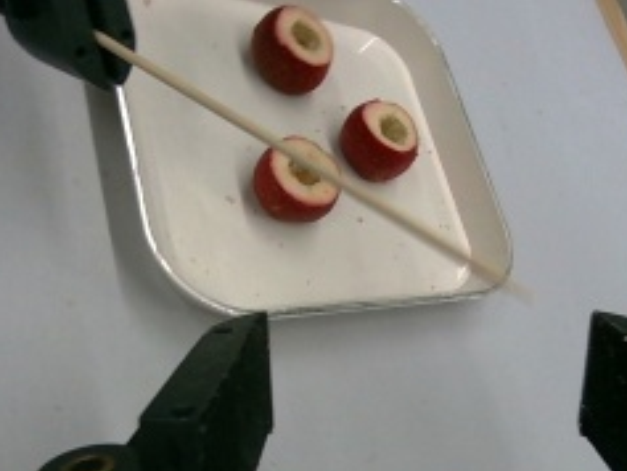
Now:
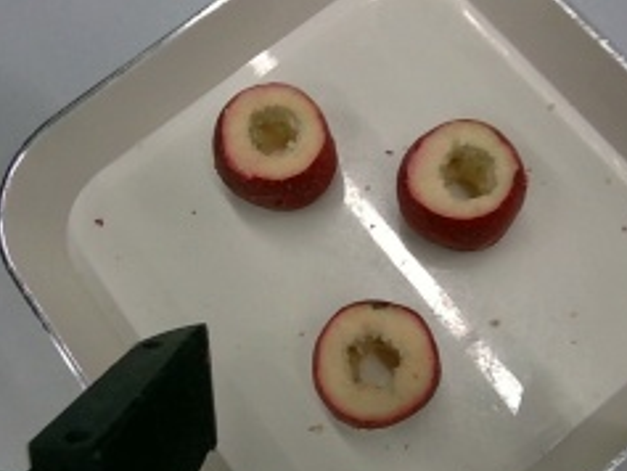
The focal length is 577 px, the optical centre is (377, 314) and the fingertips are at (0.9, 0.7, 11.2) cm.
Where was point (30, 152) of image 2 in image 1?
out of view
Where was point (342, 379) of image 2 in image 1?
[284, 166]
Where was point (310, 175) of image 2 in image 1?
[311, 72]
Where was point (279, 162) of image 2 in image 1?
[301, 50]
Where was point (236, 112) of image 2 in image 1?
[290, 13]
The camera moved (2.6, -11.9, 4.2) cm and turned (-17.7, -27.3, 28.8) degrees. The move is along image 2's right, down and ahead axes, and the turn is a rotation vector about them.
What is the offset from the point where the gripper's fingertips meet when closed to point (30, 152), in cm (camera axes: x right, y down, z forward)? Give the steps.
Same point in image 1: out of view, so can't triangulate
Estimated depth ~ 14.5 cm
Right of the camera = (x - centre x) * depth / focal length = (30 - 377) * 14.5 / 577 = -8.7 cm
Down from the camera = (y - centre y) * depth / focal length = (152 - 314) * 14.5 / 577 = -4.1 cm
From the fingertips = (right, down, depth) - fingertips = (-8.7, -4.1, 14.5) - (0.9, 0.7, 11.2) = (-9.6, -4.8, 3.3) cm
Between the fingers? no
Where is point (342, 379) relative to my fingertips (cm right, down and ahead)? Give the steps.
Same point in image 1: (284, 166)
Lens distortion: small
With the camera's turn undone = (284, 166) rotated by (17.7, 27.3, -28.8) degrees = (441, -42)
Disparity in y = -42 - 379 = -421 px
Pixels from centre = -42 - 314 = -356 px
Depth = (focal length * move down - pixels from centre * move ahead) / disparity = (577 * (-11.9) - (-356) * 4.2) / (-421) = (-6866.3 - (-1495.2)) / (-421) = -5371.1 / (-421) = 12.8 cm
Right of the camera = (x - centre x) * depth / focal length = (342 - 377) * 12.8 / 577 = -0.8 cm
Down from the camera = (y - centre y) * depth / focal length = (379 - 314) * 12.8 / 577 = 1.4 cm
From the fingertips = (right, down, depth) - fingertips = (-0.8, 1.4, 12.8) - (0.9, 0.7, 11.2) = (-1.7, 0.7, 1.6) cm
Between the fingers? maybe
